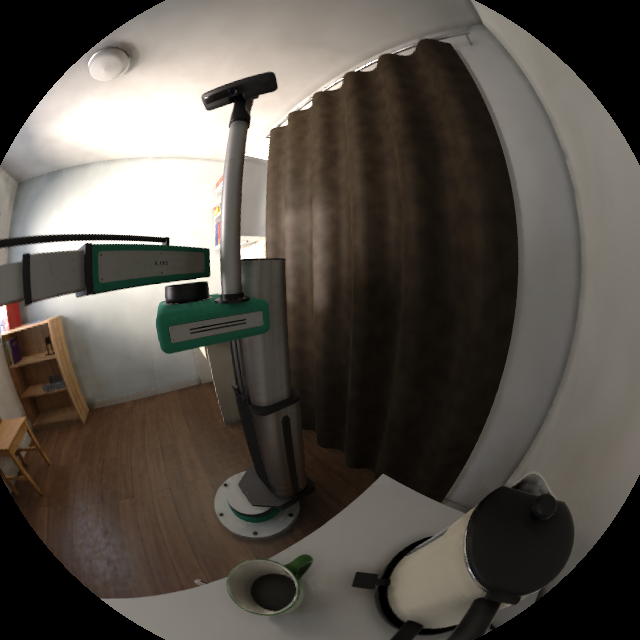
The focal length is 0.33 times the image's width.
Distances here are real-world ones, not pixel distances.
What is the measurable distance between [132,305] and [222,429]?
148.7 centimetres

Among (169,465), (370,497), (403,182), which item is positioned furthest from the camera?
(169,465)

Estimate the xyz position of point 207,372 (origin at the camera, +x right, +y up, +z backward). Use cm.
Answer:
(-129.5, -60.4, -218.2)

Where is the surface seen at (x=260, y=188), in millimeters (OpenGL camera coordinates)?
(-478, 1057, -1453)

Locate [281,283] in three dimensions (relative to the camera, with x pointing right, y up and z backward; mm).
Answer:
(-119, 112, -646)

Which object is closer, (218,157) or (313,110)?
(313,110)

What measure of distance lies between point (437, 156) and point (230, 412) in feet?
6.729

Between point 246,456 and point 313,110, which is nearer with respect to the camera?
point 313,110

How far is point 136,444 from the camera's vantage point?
1.050 m

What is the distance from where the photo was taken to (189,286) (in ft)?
1.647

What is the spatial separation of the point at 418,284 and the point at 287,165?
1.080 metres

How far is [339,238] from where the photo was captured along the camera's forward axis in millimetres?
979

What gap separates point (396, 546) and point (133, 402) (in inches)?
101.61

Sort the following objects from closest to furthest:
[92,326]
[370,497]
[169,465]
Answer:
1. [370,497]
2. [169,465]
3. [92,326]

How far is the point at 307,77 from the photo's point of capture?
0.759m

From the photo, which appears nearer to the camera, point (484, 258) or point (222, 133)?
point (484, 258)

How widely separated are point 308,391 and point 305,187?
4.256ft

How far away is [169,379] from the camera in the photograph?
1.898 meters

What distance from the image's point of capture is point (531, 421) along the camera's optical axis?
0.452 meters

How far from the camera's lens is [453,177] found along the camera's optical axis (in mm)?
527

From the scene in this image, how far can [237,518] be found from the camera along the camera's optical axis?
700mm

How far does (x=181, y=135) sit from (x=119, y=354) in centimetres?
221.5

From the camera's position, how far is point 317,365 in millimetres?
1161
